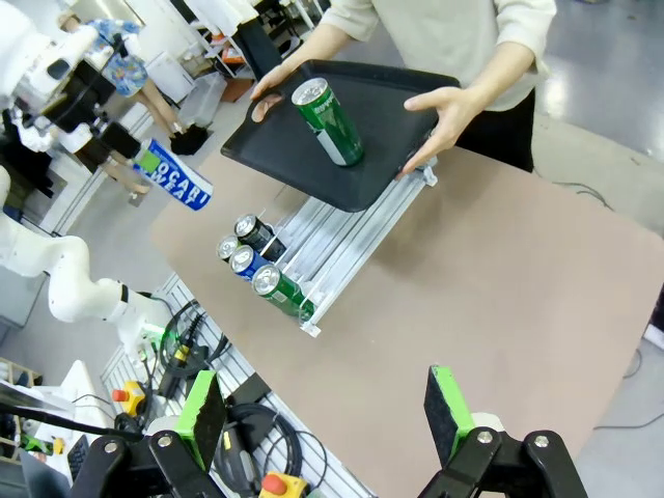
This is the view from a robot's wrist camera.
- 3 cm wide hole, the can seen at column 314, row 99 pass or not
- no
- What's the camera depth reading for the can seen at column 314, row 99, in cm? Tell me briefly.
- It's 47.0 cm away.
